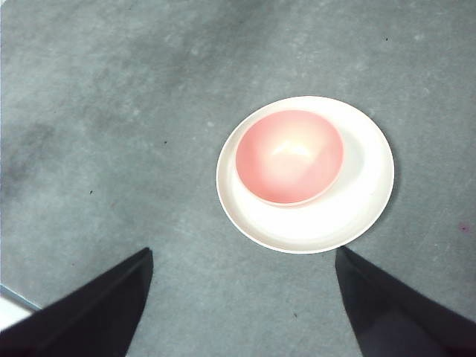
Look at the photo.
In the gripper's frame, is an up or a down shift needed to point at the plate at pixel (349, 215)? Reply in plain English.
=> In the gripper's own frame, the vertical direction toward the plate at pixel (349, 215) is down.
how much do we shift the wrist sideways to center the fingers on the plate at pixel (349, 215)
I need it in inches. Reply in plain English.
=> For the fingers to line up with the plate at pixel (349, 215), the hand should shift 4.6 in to the right.
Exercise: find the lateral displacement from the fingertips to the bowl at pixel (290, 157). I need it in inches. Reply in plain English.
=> Relative to the jaws, the side-to-side position of the bowl at pixel (290, 157) is 2.3 in to the right.
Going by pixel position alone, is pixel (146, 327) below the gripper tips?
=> Yes.
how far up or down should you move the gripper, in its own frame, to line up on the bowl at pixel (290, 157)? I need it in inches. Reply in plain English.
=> The up/down move of the end effector in its own frame that lines it up with the bowl at pixel (290, 157) is 2.3 in down.
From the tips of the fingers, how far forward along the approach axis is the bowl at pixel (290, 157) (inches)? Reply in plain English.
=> Only counting the approach direction, the bowl at pixel (290, 157) is forward of the fingertip plane by 11.9 in.
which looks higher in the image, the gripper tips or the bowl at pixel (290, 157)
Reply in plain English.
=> In the image, the bowl at pixel (290, 157) appears higher than the gripper tips.
